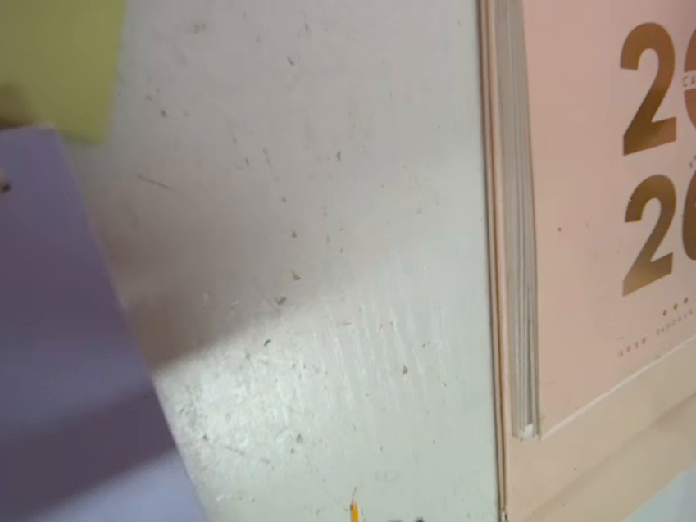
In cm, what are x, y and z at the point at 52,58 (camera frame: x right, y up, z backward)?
(-5.0, 3.3, -9.9)

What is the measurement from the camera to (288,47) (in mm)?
119

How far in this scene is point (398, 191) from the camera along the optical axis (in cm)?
14.1

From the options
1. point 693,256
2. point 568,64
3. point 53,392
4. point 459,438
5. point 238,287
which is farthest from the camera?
point 693,256

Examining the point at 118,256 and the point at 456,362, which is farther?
the point at 456,362

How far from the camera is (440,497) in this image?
0.174 meters

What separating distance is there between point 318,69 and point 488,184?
0.060 m

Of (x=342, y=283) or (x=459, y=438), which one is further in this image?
(x=459, y=438)

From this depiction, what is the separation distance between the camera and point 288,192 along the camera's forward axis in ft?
0.414

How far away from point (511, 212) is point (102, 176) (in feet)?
0.345

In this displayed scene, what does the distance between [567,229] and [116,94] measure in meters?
0.123

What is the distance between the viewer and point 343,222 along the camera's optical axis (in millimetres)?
135

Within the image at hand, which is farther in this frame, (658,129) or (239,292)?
(658,129)

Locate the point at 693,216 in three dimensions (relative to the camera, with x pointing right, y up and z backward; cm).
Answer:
(12.9, 1.5, -19.3)

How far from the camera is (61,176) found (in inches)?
3.75

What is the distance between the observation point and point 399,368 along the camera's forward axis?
0.504 ft

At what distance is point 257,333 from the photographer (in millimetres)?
130

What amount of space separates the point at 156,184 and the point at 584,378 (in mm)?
147

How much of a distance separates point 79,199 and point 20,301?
0.059 ft

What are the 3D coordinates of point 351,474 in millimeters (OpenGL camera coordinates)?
(2, -55, -153)

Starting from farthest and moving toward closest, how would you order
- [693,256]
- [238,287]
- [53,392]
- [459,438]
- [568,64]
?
[693,256] → [459,438] → [568,64] → [238,287] → [53,392]

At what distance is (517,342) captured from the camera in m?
0.170

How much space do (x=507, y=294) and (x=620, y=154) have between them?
55 millimetres
